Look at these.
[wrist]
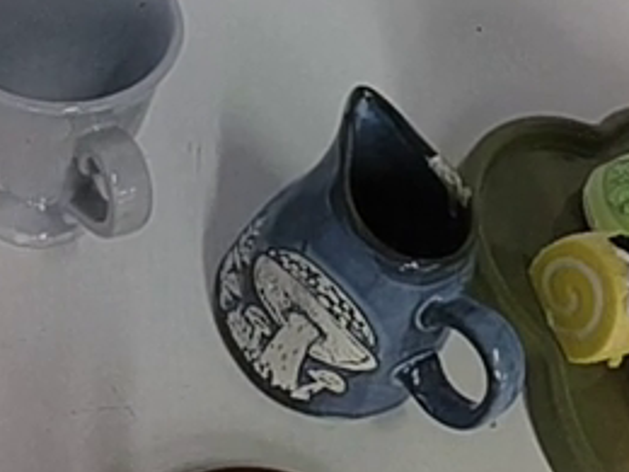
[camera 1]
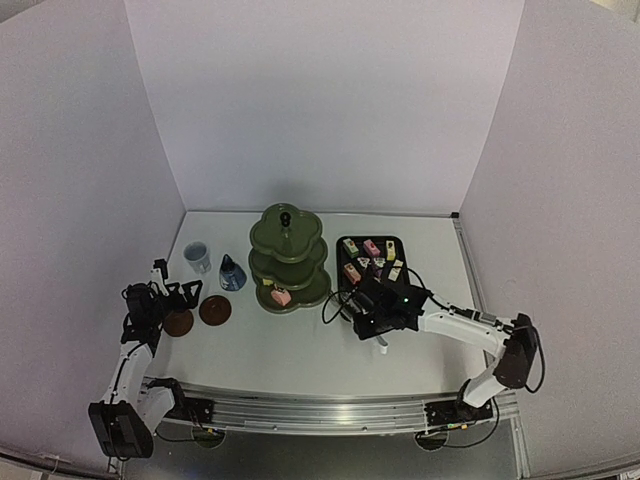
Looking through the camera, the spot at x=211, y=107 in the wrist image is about 382 millimeters away.
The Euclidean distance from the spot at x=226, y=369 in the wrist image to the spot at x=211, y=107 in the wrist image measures 131 millimeters.
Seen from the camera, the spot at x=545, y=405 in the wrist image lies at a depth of 337 millimeters.
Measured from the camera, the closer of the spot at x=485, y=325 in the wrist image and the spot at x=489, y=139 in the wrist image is the spot at x=485, y=325 in the wrist image.
